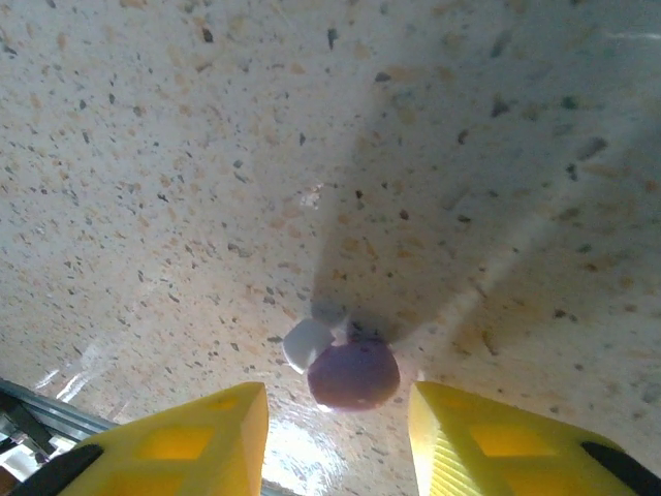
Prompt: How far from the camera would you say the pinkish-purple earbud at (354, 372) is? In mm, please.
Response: 82

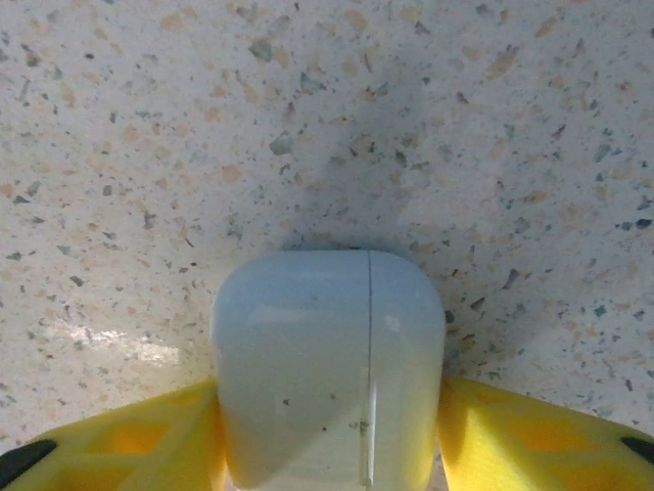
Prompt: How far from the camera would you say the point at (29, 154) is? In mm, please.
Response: 79

